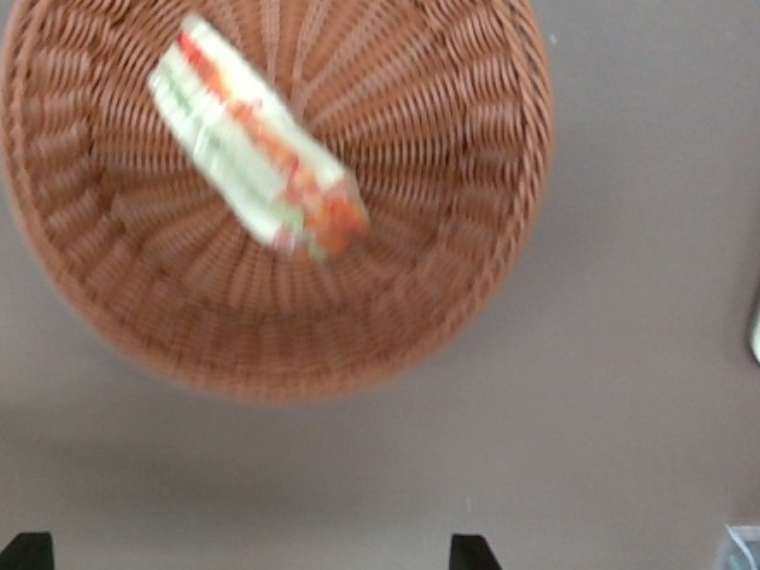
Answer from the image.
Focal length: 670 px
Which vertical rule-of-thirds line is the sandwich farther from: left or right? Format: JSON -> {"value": "right"}
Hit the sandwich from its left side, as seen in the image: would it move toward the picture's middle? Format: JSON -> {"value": "yes"}
